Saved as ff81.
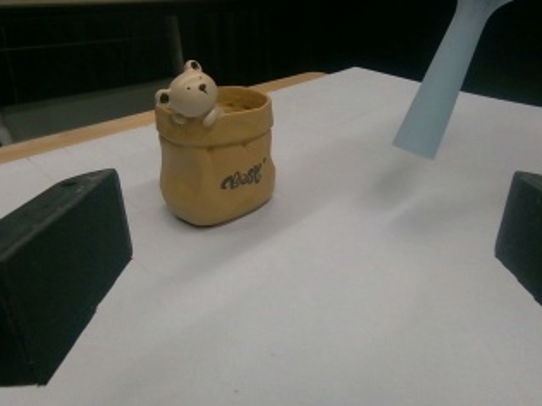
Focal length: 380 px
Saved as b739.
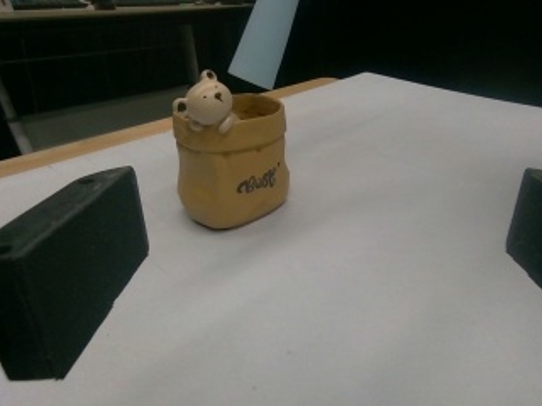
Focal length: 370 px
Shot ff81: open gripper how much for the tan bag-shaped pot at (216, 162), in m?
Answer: That'd be about 0.072m.
